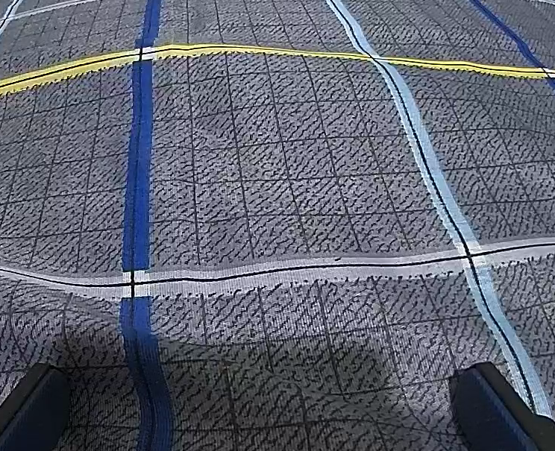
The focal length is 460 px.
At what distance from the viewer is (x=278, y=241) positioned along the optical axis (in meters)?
0.139

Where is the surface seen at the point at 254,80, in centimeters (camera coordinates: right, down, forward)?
(-0.9, -5.9, 18.0)

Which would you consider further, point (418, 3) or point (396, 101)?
point (418, 3)

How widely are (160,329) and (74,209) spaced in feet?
0.185

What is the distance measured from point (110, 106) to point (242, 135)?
59 mm

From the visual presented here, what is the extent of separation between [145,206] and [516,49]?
218 mm

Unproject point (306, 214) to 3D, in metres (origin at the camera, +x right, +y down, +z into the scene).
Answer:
(0.009, -0.004, 0.147)

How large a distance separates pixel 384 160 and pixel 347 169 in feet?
0.049

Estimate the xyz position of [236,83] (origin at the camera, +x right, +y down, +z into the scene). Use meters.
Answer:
(-0.017, -0.058, 0.179)

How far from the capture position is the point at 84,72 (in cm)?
18.8

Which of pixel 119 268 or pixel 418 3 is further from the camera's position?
pixel 418 3

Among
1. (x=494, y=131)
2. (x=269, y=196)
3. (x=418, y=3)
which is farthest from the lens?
(x=418, y=3)

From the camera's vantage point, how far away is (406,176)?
158 mm

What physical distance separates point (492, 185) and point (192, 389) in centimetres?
12.6

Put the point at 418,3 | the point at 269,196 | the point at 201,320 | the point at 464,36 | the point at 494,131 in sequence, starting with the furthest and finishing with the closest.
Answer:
the point at 418,3
the point at 464,36
the point at 494,131
the point at 269,196
the point at 201,320

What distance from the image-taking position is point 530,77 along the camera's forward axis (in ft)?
0.677

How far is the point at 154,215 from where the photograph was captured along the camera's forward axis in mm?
144

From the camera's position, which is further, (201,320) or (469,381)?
(201,320)

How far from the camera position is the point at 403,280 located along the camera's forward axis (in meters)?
0.132

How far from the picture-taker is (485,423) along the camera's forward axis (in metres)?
0.089

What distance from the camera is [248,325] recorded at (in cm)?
12.2

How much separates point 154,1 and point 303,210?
180 mm

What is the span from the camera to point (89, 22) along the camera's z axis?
0.229 metres
